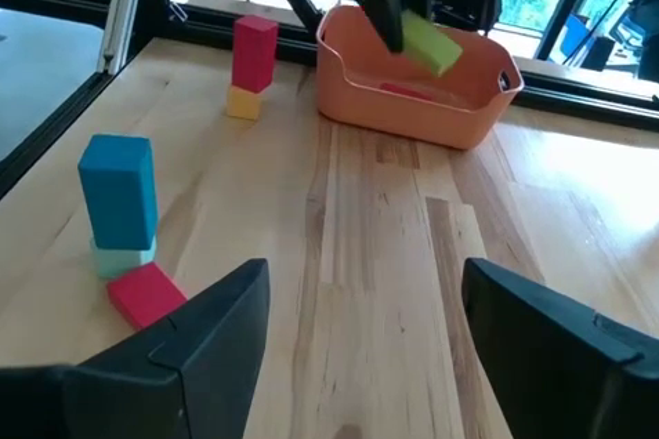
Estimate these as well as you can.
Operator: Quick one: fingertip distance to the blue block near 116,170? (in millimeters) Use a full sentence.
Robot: The gap between the jaw tips and the blue block near 116,170 is about 167 mm.
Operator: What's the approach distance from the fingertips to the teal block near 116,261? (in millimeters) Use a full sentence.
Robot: The forward distance from the fingertips along the gripper's pointing direction to the teal block near 116,261 is 141 mm.
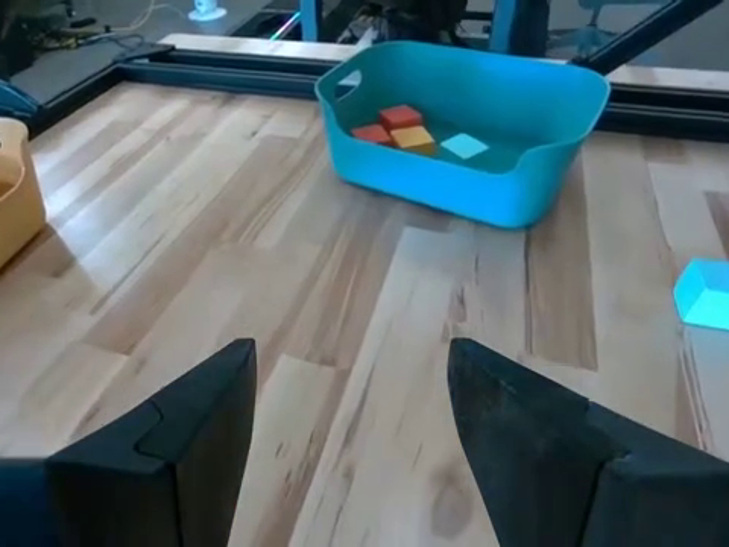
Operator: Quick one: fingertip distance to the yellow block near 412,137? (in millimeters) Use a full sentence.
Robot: The gap between the jaw tips and the yellow block near 412,137 is about 348 mm.
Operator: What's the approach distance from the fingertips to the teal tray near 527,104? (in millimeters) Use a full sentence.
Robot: The forward distance from the fingertips along the gripper's pointing direction to the teal tray near 527,104 is 357 mm.
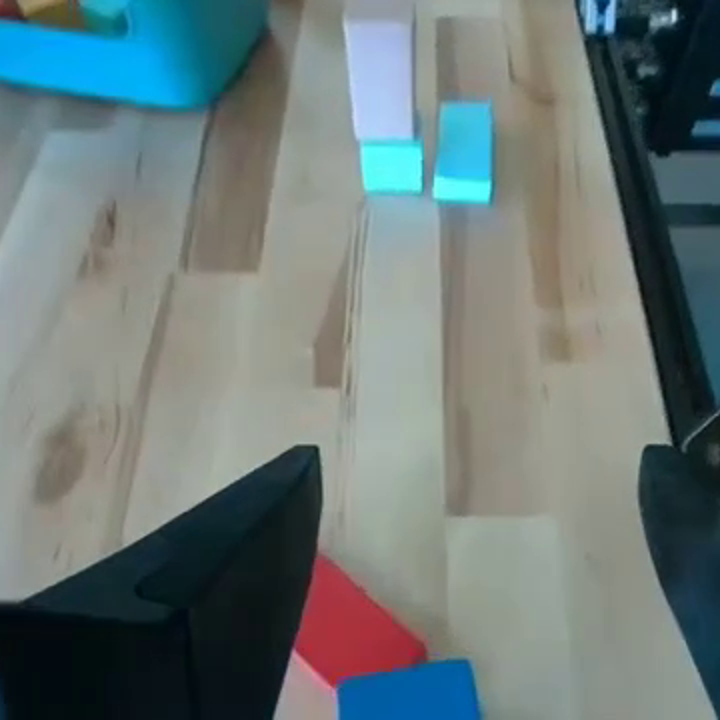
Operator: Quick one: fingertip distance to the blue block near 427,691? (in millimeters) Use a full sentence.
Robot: The gap between the jaw tips and the blue block near 427,691 is about 61 mm.
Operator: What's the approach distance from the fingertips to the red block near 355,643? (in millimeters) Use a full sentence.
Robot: The forward distance from the fingertips along the gripper's pointing direction to the red block near 355,643 is 74 mm.
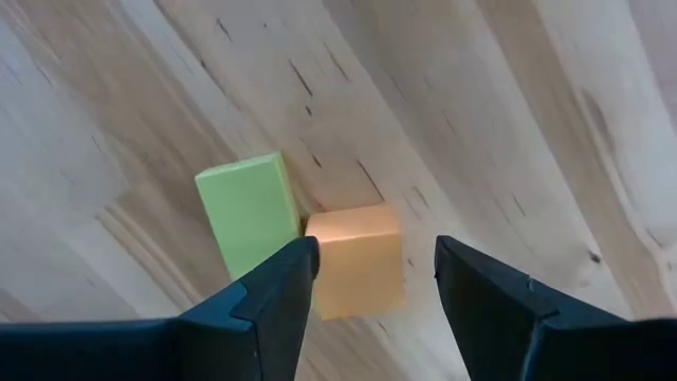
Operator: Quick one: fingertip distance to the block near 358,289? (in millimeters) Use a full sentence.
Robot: The gap between the jaw tips and the block near 358,289 is about 22 mm.
